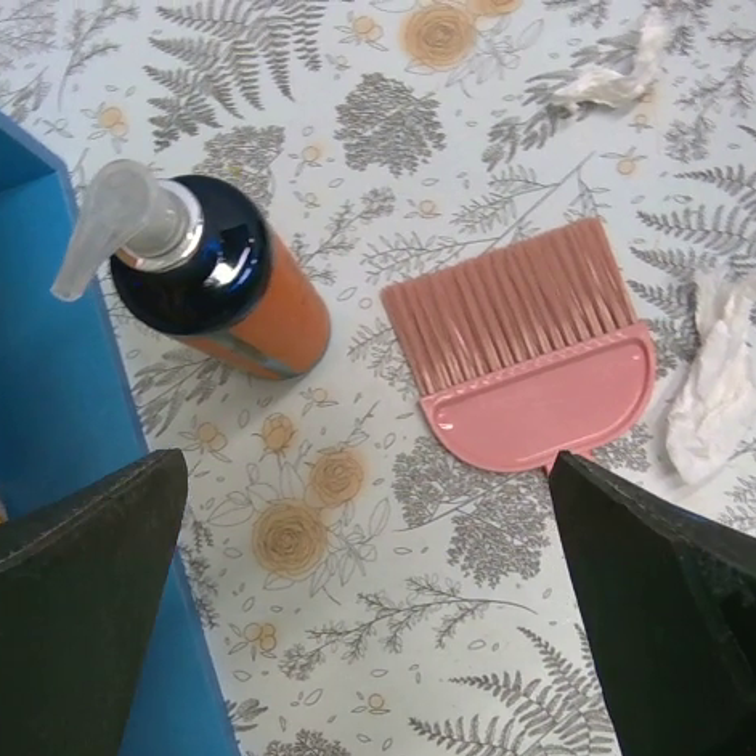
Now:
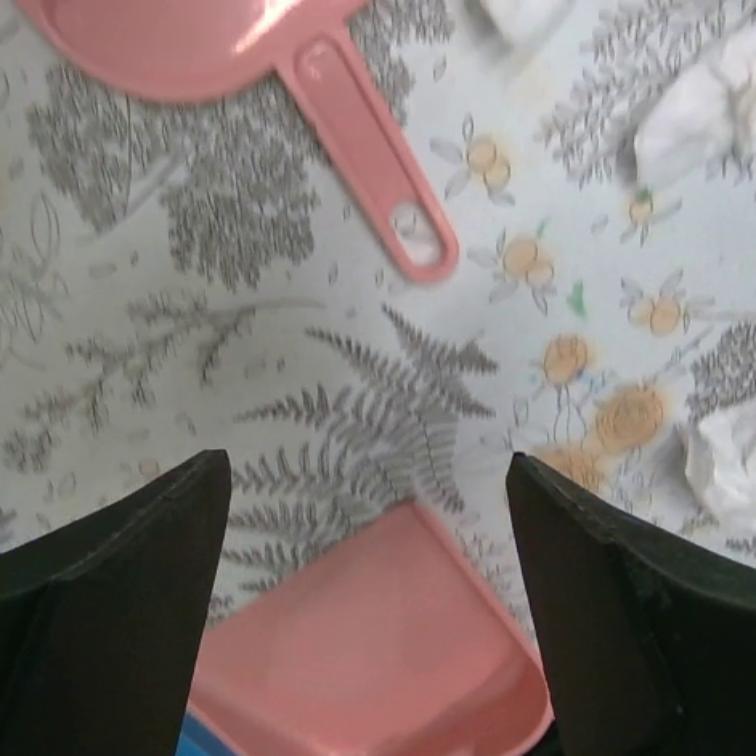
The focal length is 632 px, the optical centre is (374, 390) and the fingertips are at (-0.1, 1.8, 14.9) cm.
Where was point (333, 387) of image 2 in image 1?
[527, 675]
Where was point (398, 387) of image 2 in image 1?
[575, 690]
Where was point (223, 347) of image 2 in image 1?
[460, 623]
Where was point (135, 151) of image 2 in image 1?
[448, 488]
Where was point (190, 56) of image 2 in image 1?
[497, 449]
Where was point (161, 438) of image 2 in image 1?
[393, 680]
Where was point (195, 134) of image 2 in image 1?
[486, 487]
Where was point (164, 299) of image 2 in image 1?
[433, 579]
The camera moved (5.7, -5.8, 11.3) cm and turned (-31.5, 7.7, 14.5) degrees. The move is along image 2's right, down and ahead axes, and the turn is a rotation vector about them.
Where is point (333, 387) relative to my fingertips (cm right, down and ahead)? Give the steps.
In image 1: (527, 675)
Lens distortion: small
Without the rotation = (527, 675) rotated by (31.5, -7.7, -14.5) degrees = (449, 278)
Parallax in x = 449 − 333 = 116 px
Pixels from centre = 449 − 374 = 75 px
Depth = (focal length × move right − pixels from centre × move ahead) / parallax = (632 × 5.7 − 75 × 11.3) / 116 = (3602.4 − 847.5) / 116 = 2754.9 / 116 = 23.7 cm
Right of the camera = (x − centre x) × depth / focal length = (333 − 374) × 23.7 / 632 = -1.5 cm
Down from the camera = (y − centre y) × depth / focal length = (387 − 390) × 23.7 / 632 = -0.1 cm
Offset = (right, down, depth) − fingertips = (-1.5, -0.1, 23.7) − (-0.1, 1.8, 14.9) = (-1.4, -1.9, 8.8) cm
Between the fingers? no
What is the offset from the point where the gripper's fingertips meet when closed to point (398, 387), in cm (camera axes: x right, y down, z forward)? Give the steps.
In image 1: (575, 690)
Lens distortion: small
Without the rotation = (575, 690) rotated by (31.5, -7.7, -14.5) degrees = (492, 280)
Parallax in y = 280 − 387 = -107 px
Pixels from centre = 280 − 390 = -110 px
Depth = (focal length × move down − pixels from centre × move ahead) / parallax = (632 × (-5.8) − (-110) × 11.3) / (-107) = (-3665.6 − (-1243)) / (-107) = -2422.6 / (-107) = 22.6 cm
Right of the camera = (x − centre x) × depth / focal length = (398 − 374) × 22.6 / 632 = 0.9 cm
Down from the camera = (y − centre y) × depth / focal length = (387 − 390) × 22.6 / 632 = -0.1 cm
Offset = (right, down, depth) − fingertips = (0.9, -0.1, 22.6) − (-0.1, 1.8, 14.9) = (1.0, -1.9, 7.7) cm
Between the fingers? no
